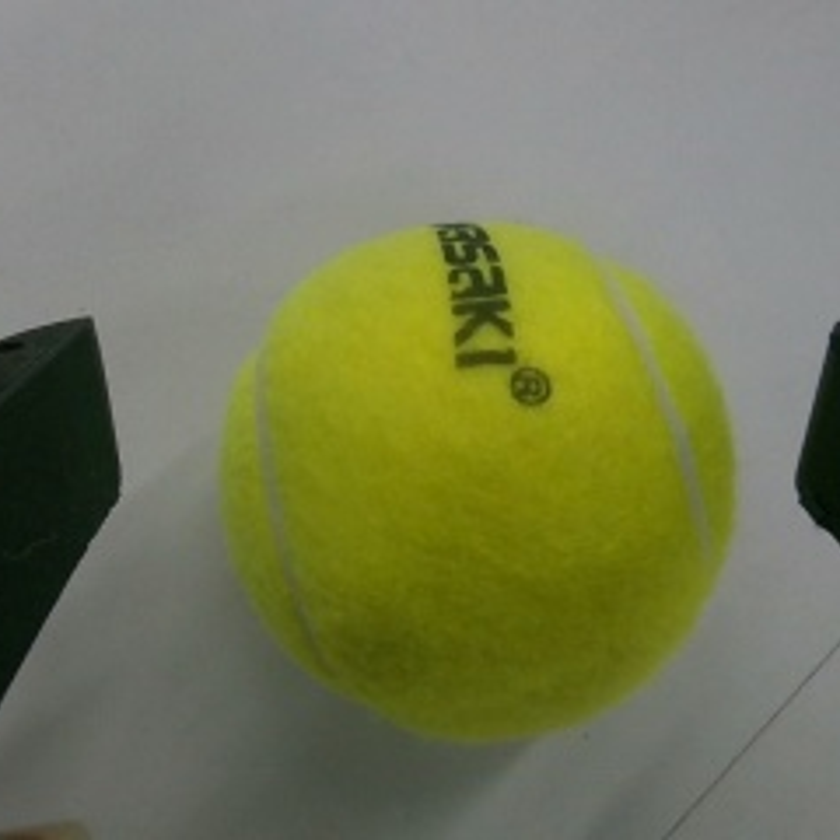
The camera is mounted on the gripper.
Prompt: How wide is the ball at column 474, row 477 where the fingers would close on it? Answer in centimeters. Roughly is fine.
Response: The ball at column 474, row 477: about 6 cm.

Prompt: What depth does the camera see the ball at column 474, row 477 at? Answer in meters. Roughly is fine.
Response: Estimated at 0.07 m.

